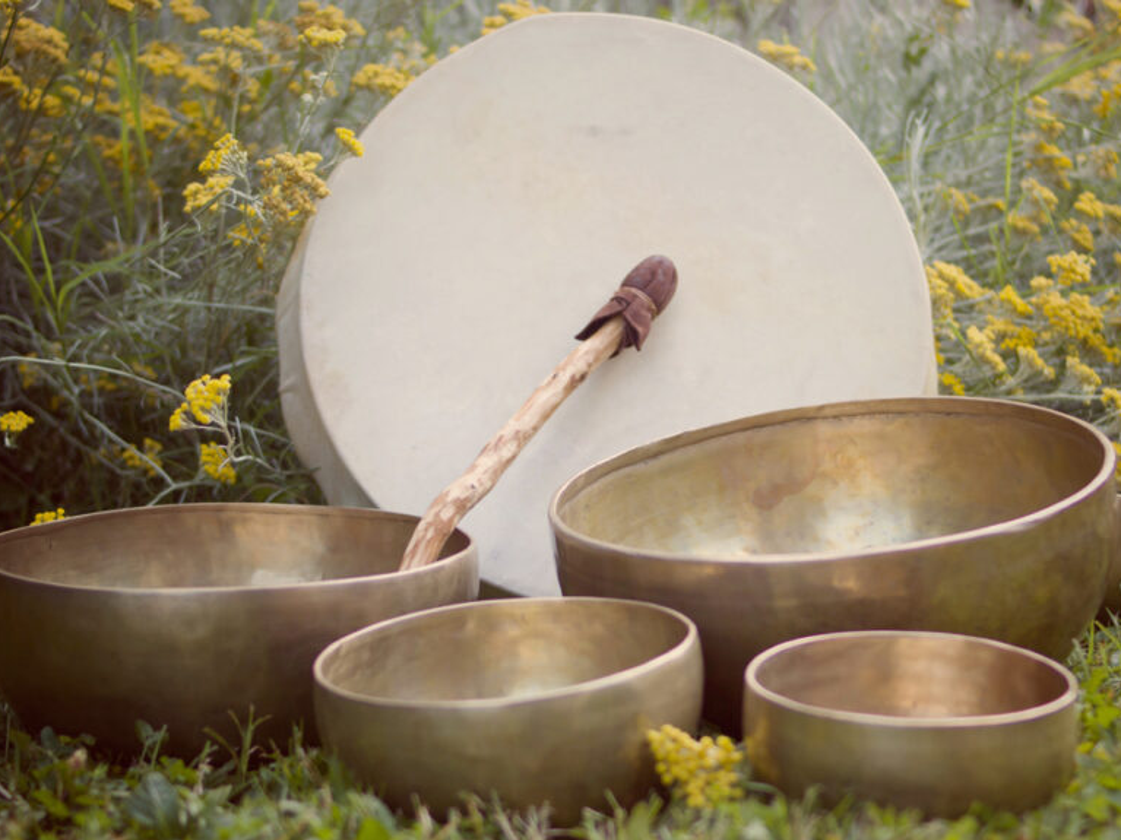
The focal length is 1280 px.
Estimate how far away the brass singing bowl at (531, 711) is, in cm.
128.3
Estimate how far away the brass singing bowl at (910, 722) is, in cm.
125.2
